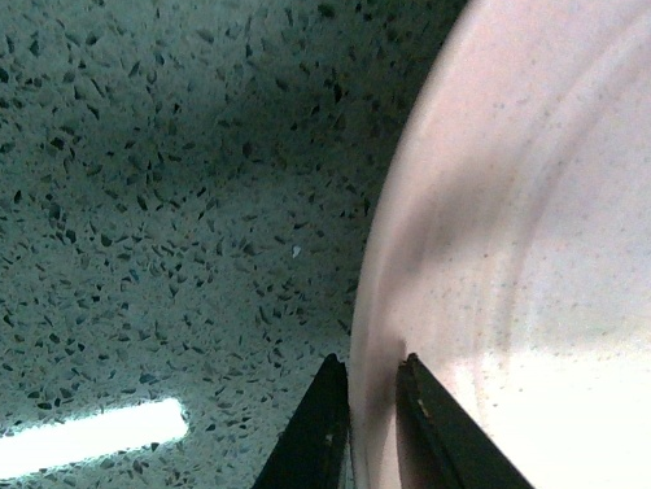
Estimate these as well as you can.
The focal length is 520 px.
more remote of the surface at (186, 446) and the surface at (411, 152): The surface at (186, 446).
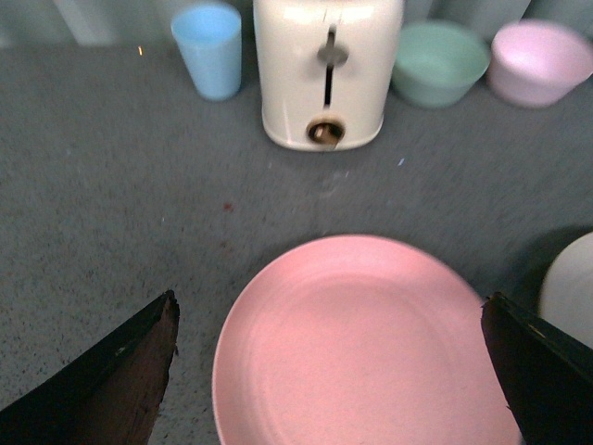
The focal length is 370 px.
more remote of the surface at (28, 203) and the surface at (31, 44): The surface at (31, 44).
